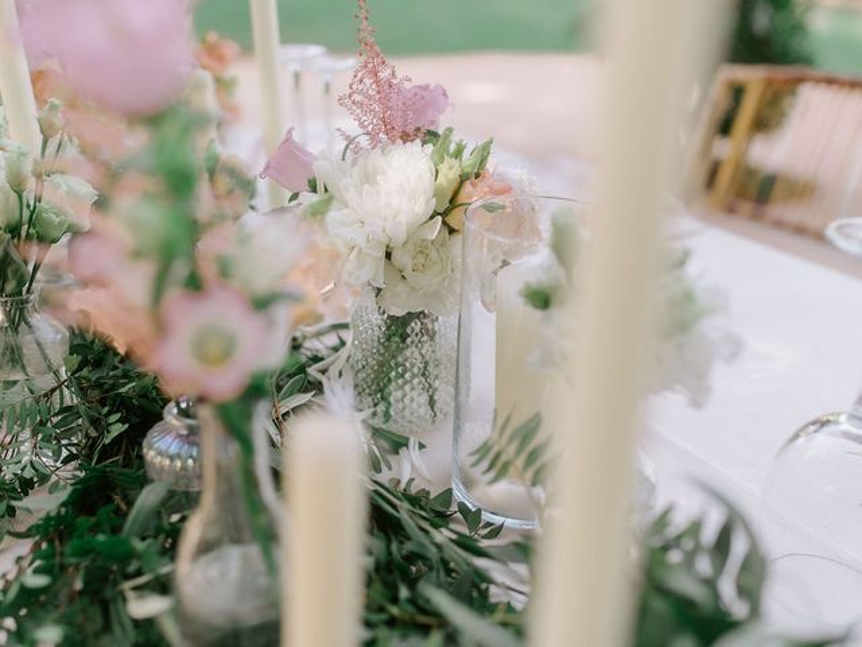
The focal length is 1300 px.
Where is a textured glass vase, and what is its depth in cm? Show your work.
Pixel: (403, 367)
Endpoints: (369, 290), (423, 432)
Size in pixels = sqrt((423 - 369)**2 + (432 - 290)**2) = 152 px
True size ~ 9.9 cm
Depth = focal length * true size / size in pixels = 1300 * 9.9 / 152 = 84.7 cm
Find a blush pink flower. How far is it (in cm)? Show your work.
Pixel: (210, 343)
Endpoints: (158, 374), (263, 314)
Size in pixels = sqrt((263 - 158)**2 + (374 - 314)**2) = 121 px
True size ~ 4.9 cm
Depth = focal length * true size / size in pixels = 1300 * 4.9 / 121 = 52.6 cm
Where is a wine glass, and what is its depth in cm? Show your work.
Pixel: (327, 81)
Endpoints: (327, 150), (333, 54)
Size in pixels = sqrt((333 - 327)**2 + (150 - 54)**2) = 96 px
True size ~ 10.1 cm
Depth = focal length * true size / size in pixels = 1300 * 10.1 / 96 = 136.8 cm
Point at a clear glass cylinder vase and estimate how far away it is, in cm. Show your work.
Pixel: (512, 349)
Endpoints: (496, 522), (525, 196)
Size in pixels = sqrt((525 - 496)**2 + (522 - 196)**2) = 327 px
True size ~ 18.5 cm
Depth = focal length * true size / size in pixels = 1300 * 18.5 / 327 = 73.5 cm
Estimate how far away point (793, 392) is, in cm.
100.3
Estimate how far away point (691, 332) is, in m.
0.599
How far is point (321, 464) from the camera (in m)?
0.481
